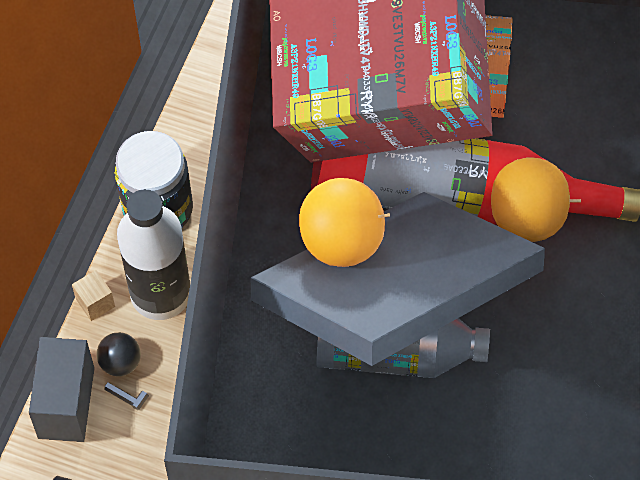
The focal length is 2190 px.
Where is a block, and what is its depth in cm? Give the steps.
Location: (93, 295)
Edge pixels: (83, 277), (104, 312)
Size in the image = √((104 - 83)² + (312 - 277)²) = 41 px
Actual size ≈ 3.9 cm
Depth = focal length · actual size / size in the image = 2190 · 3.9 / 41 = 208.3 cm
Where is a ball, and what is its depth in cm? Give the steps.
Location: (118, 354)
Edge pixels: (96, 354), (140, 354)
Size in the image = 140 - 96 = 44 px
Actual size ≈ 3.9 cm
Depth = focal length · actual size / size in the image = 2190 · 3.9 / 44 = 194.1 cm
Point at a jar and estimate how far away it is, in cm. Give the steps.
Location: (155, 172)
Edge pixels: (117, 186), (188, 176)
Size in the image = √((188 - 117)² + (186 - 176)²) = 72 px
Actual size ≈ 6.4 cm
Depth = focal length · actual size / size in the image = 2190 · 6.4 / 72 = 194.7 cm
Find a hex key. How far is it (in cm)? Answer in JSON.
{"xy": [127, 396], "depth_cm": 196.4}
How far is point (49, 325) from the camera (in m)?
2.952
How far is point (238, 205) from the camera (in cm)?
205.2
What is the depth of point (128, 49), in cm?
307.1
